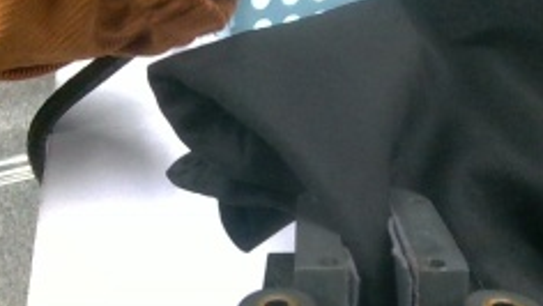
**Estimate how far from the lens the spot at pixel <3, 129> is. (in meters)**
1.419 m.

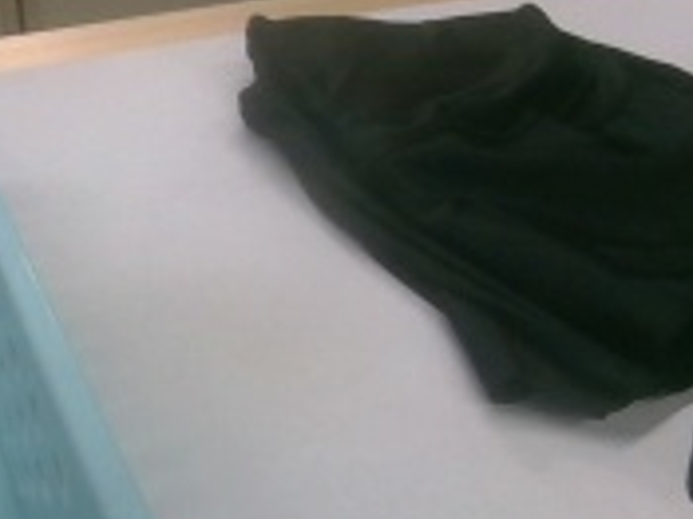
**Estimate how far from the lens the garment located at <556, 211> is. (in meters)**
0.307 m.

